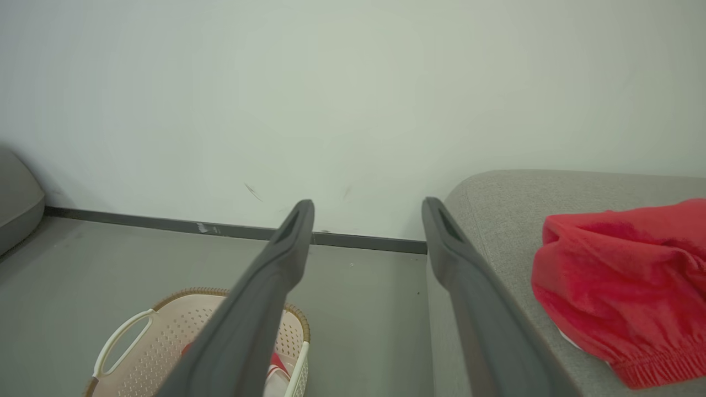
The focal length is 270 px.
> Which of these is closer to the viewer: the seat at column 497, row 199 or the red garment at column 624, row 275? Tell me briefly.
the red garment
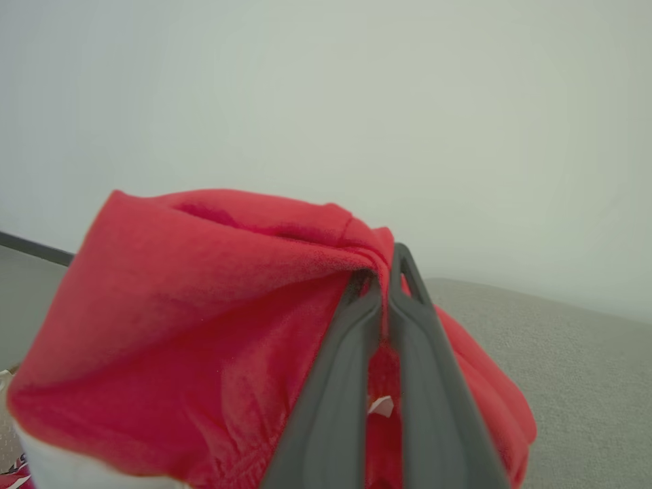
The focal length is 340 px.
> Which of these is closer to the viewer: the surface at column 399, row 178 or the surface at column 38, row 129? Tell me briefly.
the surface at column 399, row 178
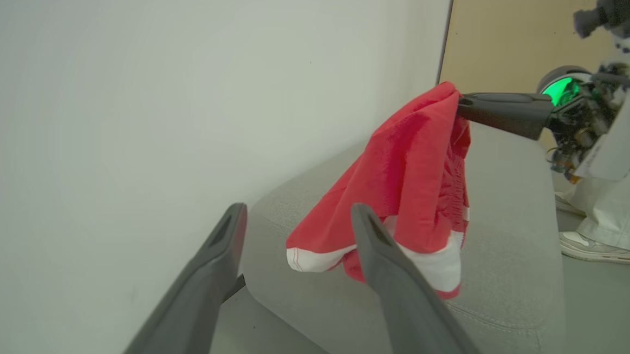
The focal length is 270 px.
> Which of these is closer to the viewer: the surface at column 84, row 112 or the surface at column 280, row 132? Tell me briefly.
the surface at column 84, row 112
